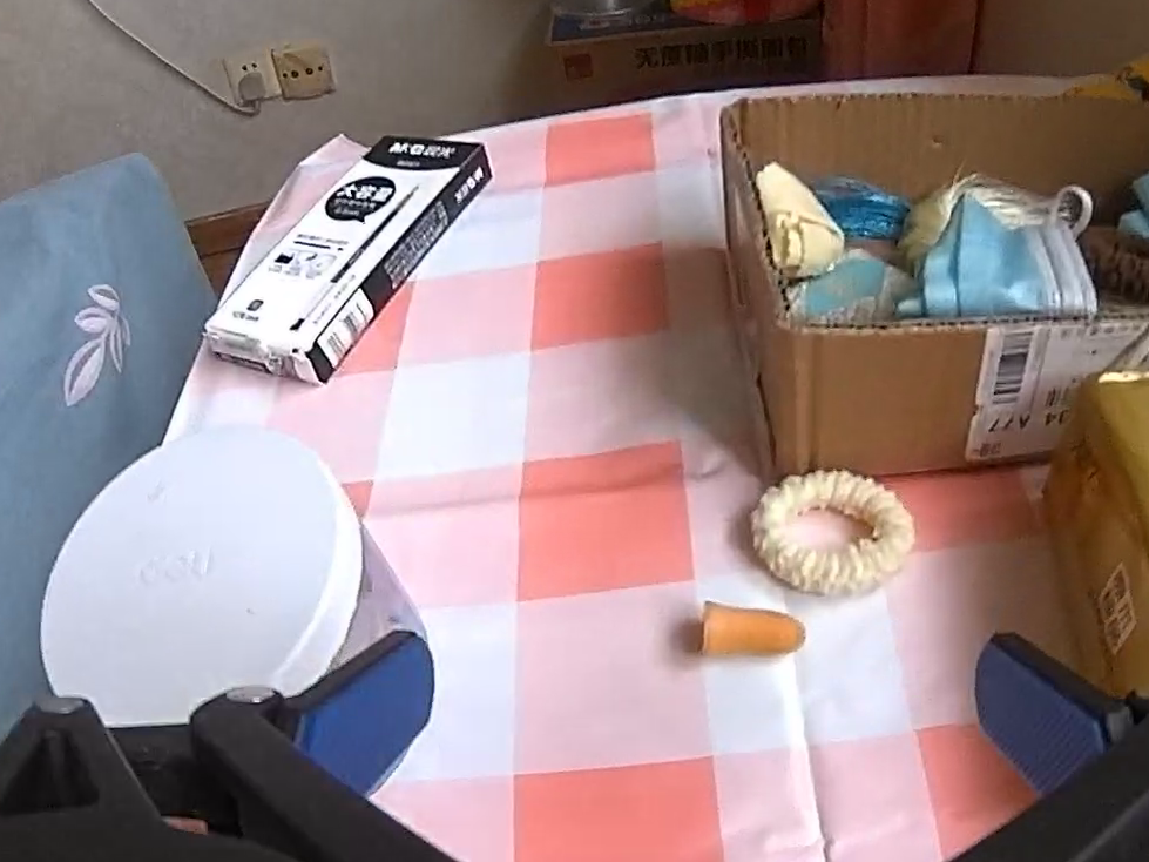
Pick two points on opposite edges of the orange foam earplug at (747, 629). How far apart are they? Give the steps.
True size ≈ 2.9 cm
Edge pixels: (703, 627), (804, 633)
Apparent size = √((804 - 703)² + (633 - 627)²) = 101 px
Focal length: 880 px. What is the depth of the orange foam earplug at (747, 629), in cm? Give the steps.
Depth = focal length × true size / apparent size = 880 × 2.9 / 101 = 25.3 cm
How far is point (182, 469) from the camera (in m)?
0.216
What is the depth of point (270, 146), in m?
1.241
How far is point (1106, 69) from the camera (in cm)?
60.8
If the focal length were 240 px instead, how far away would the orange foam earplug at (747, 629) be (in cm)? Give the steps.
Depth = focal length × true size / apparent size = 240 × 2.9 / 101 = 6.9 cm
